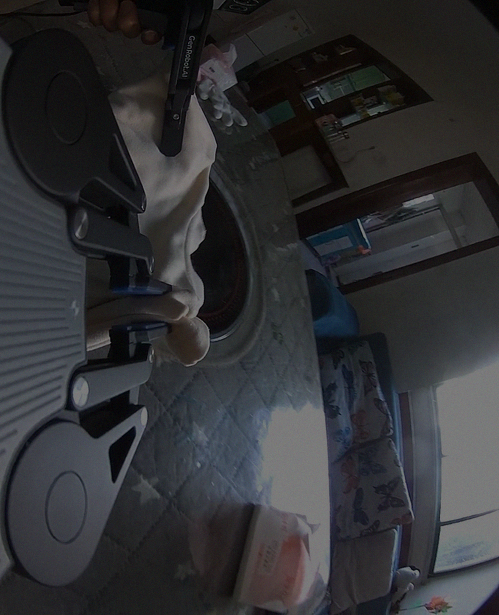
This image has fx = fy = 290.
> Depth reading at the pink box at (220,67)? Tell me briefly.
Around 1.4 feet.
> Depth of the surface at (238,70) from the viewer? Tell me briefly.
It's 10.3 feet away.
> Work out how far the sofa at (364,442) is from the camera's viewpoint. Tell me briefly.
It's 4.7 feet away.
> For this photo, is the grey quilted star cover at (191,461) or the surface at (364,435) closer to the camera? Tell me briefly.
The closer one is the grey quilted star cover at (191,461).
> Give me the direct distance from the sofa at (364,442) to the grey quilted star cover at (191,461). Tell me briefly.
About 5.3 feet apart.
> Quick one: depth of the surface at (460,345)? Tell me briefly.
It's about 4.7 feet away.
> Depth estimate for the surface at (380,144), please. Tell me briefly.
Depth: 6.8 feet.
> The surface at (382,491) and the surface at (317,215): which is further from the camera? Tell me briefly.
I'd go with the surface at (317,215).
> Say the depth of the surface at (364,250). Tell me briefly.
Depth: 11.0 feet.
